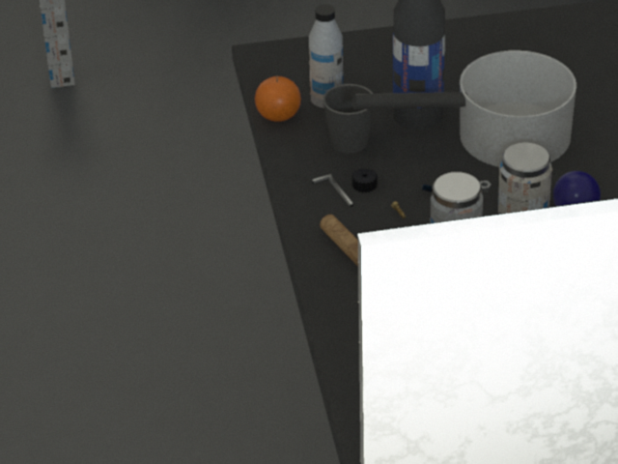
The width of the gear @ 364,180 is 0.03 m.
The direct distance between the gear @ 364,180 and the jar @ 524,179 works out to 0.25 m.
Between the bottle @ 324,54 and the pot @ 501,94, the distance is 0.28 m.
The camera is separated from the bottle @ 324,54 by 2.94 m.
